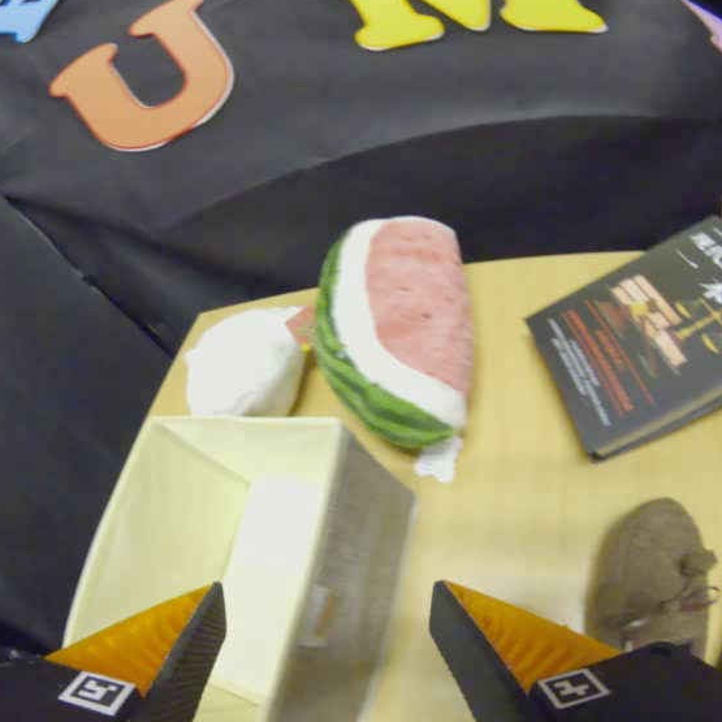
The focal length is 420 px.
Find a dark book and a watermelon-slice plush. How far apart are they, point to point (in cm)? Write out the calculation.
Dark book: pixel (688, 323), depth ~ 25.4 cm
Watermelon-slice plush: pixel (394, 312), depth ~ 34.8 cm
Gap across the image ~ 24.9 cm
Depth gap = 34.8 - 25.4 = 9.4 cm
Straight-line distance = sqrt(gap across the image**2 + depth gap**2) = sqrt(24.9**2 + 9.4**2) = 26.6 cm
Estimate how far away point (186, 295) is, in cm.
82.8
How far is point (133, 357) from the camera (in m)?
0.937
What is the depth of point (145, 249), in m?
0.721
